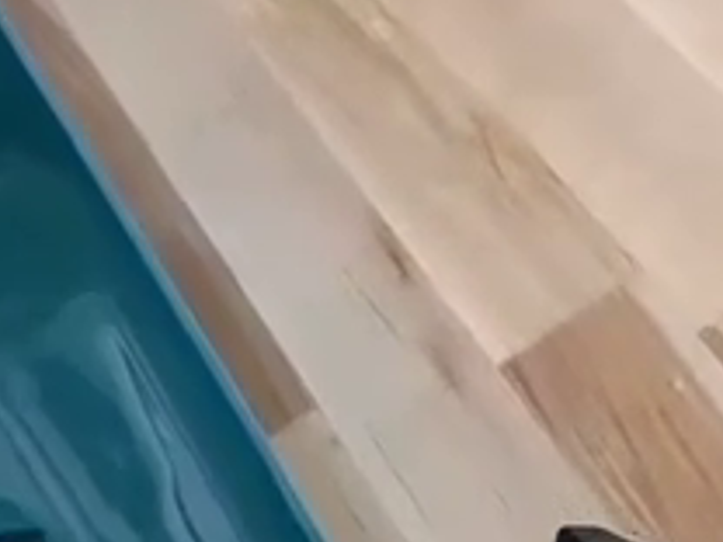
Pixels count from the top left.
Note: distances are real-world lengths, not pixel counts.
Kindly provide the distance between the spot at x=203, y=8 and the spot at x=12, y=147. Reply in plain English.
Straight line: 7.7 cm.
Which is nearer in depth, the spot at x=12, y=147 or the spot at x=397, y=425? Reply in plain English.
The spot at x=397, y=425 is closer to the camera.
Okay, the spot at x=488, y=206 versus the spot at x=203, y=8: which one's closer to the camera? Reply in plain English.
I'd say the spot at x=488, y=206.
